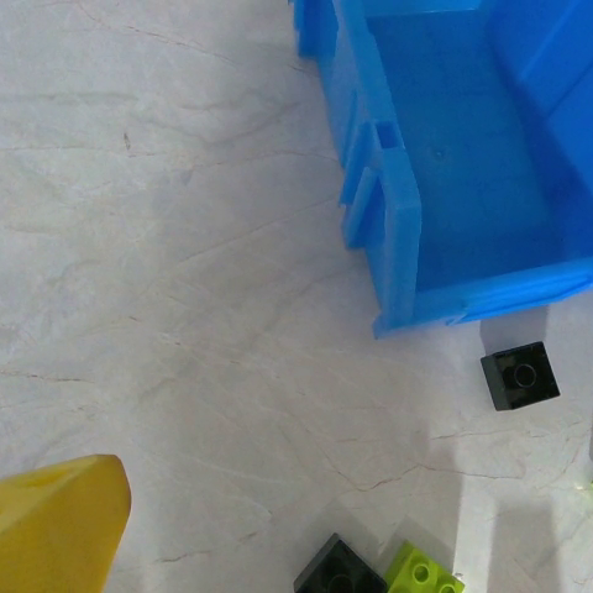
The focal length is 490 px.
Look at the small black cube at pixel (519, 376): is the green lego at pixel (413, 573) to its left or its right in the photo? Answer in JSON.
Answer: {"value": "left"}
what's the camera-frame offset from the blue tray at pixel (536, 148) to the green lego at pixel (413, 573) (left/right, up/down, forward/back)? Measure in metres. Use signs: + is right and down and forward. Answer in JSON.
Answer: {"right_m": -0.089, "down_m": 0.231, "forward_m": -0.084}
The green lego at pixel (413, 573) is the goal: which vertical direction on screen gets the small black cube at pixel (519, 376) there? Answer in JSON.
Answer: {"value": "down"}
Would the small black cube at pixel (519, 376) turn out too wide for fingers spreading to 0.02 m? Answer in JSON.
Answer: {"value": true}
